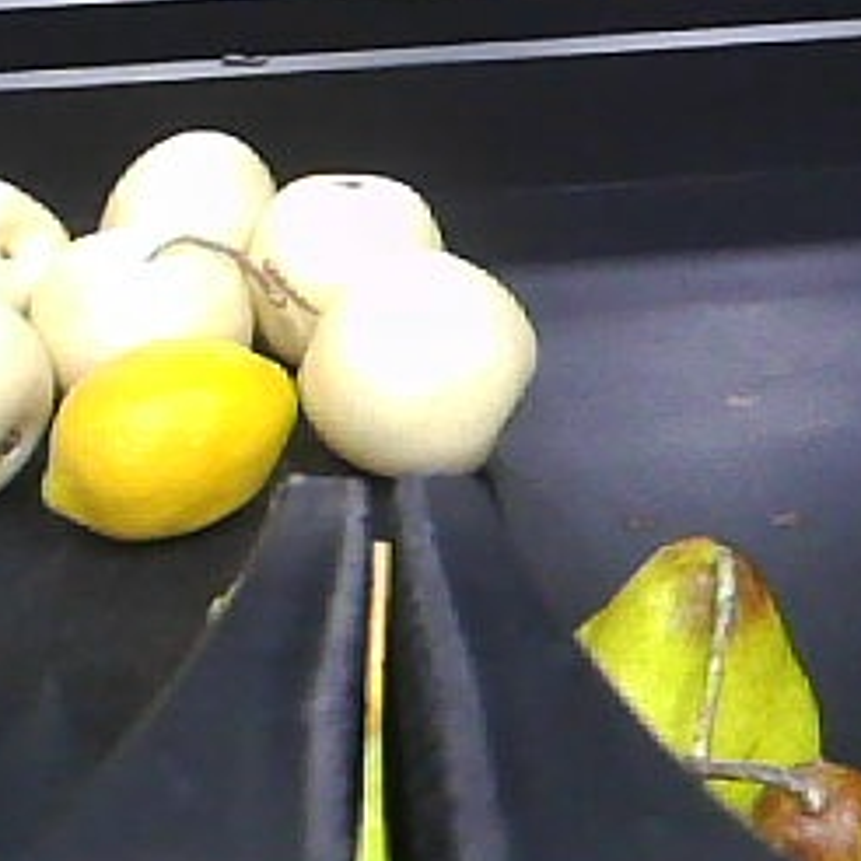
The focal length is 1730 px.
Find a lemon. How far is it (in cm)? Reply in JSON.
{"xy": [169, 435], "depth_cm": 57.7}
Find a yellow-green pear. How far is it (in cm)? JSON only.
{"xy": [698, 645], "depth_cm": 42.6}
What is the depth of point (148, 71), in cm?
83.3
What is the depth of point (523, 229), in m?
0.82
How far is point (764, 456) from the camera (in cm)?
63.4
